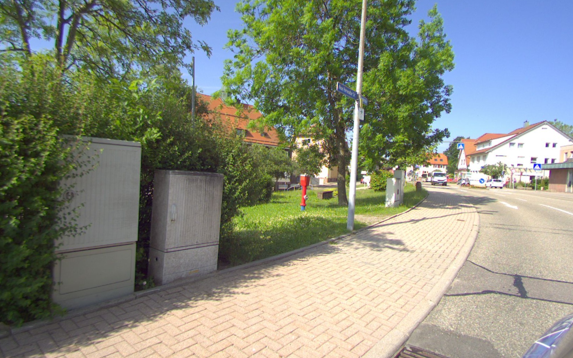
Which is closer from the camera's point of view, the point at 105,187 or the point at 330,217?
the point at 105,187

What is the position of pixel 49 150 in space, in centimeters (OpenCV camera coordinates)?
(-193, -22, 270)

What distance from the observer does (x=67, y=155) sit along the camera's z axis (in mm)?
2894

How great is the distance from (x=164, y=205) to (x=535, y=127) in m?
81.6

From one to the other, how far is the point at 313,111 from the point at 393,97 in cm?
306

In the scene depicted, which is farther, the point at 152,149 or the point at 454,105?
the point at 454,105

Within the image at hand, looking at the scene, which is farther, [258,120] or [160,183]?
[258,120]

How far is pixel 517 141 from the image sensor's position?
69.4m

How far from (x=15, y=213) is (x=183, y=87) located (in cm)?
291

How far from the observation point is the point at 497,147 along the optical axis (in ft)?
229

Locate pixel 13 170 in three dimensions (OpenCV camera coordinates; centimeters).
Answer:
(-213, -6, 259)

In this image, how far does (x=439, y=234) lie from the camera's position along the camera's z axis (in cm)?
812

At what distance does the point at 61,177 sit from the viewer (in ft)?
9.24

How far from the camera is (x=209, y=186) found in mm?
4107

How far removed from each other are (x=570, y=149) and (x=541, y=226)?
64.5m

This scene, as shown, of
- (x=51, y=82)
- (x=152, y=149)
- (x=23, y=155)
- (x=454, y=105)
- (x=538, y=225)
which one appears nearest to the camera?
(x=23, y=155)

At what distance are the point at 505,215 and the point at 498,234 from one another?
4.75 metres

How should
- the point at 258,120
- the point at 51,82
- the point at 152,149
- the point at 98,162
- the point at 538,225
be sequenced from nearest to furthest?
the point at 98,162 → the point at 51,82 → the point at 152,149 → the point at 538,225 → the point at 258,120

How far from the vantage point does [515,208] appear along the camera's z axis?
1539cm

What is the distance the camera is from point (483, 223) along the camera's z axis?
10609 mm

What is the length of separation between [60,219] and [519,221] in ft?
40.6

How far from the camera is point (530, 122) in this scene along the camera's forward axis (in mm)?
74355

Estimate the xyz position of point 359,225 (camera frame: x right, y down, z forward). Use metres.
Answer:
(1.69, 1.05, 8.21)
